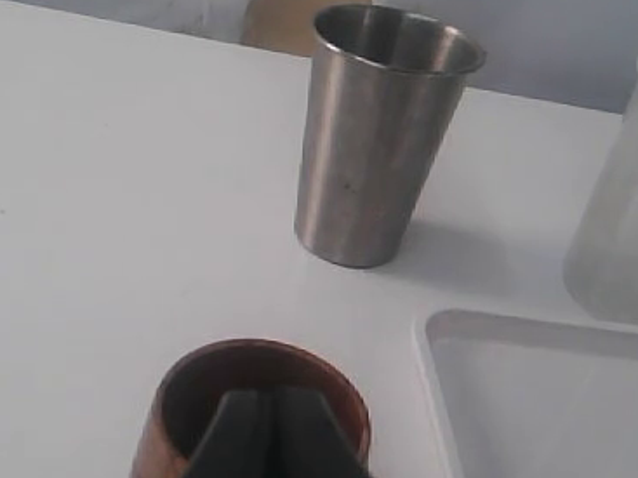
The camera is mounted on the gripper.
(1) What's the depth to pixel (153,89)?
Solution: Its depth is about 63 centimeters.
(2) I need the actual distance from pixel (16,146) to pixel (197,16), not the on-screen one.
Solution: Best guess: 31 centimeters.
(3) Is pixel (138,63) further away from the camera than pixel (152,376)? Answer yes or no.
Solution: Yes
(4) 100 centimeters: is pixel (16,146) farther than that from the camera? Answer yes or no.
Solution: No
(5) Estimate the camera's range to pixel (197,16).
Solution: Roughly 78 centimeters from the viewpoint.
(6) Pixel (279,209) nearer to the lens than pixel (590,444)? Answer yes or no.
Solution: No
